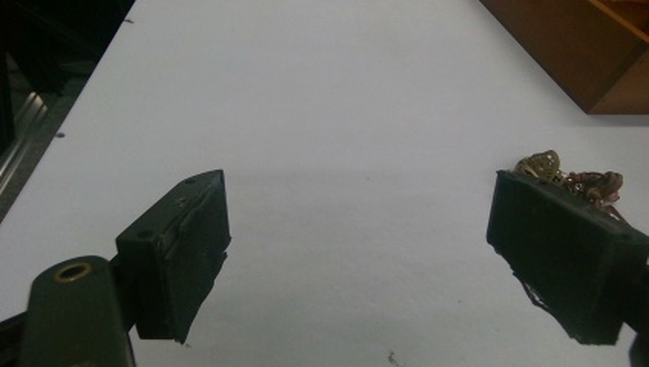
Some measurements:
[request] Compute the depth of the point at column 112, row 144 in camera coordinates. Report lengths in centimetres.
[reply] Approximately 16.9 centimetres.
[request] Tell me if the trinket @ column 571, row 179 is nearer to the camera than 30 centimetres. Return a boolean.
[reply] True
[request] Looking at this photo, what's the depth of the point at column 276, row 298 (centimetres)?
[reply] Approximately 12.8 centimetres.
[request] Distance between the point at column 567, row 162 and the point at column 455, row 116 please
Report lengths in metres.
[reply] Approximately 0.068 metres.
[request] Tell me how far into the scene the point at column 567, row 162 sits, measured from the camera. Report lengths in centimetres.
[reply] Approximately 19.2 centimetres.
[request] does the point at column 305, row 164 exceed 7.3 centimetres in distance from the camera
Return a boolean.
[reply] True
